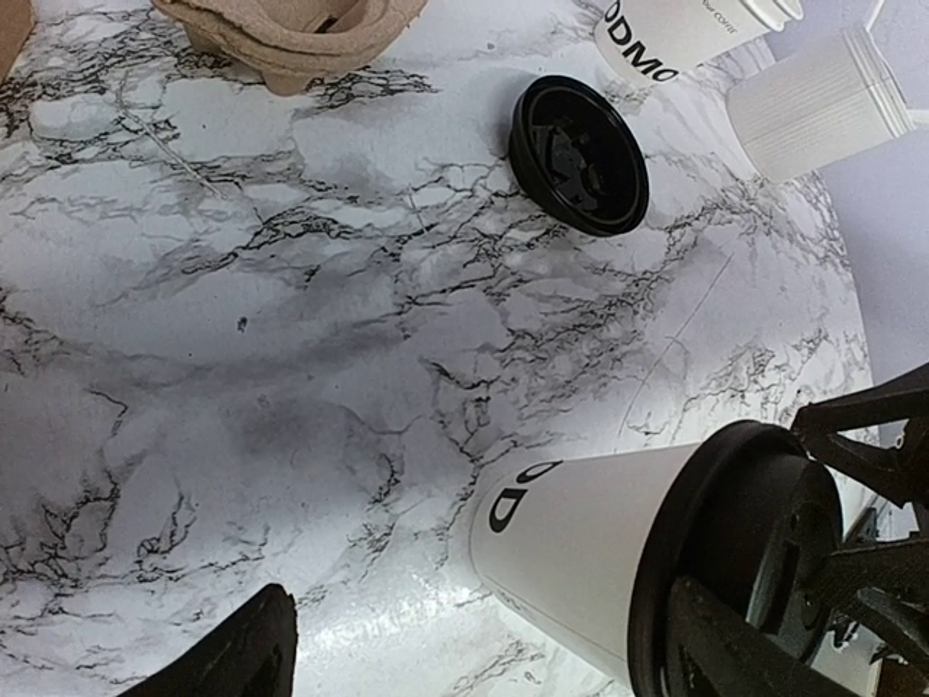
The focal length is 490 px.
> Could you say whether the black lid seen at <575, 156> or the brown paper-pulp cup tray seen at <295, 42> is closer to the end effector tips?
The brown paper-pulp cup tray.
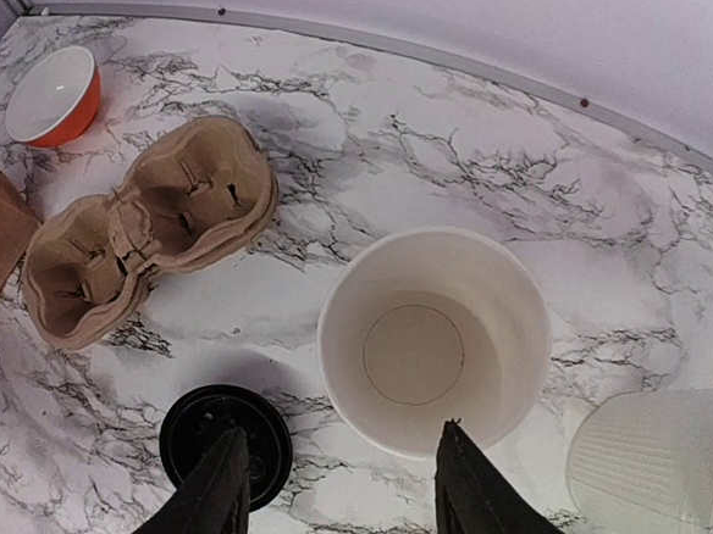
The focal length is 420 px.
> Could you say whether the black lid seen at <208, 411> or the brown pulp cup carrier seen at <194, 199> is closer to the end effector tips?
The black lid.
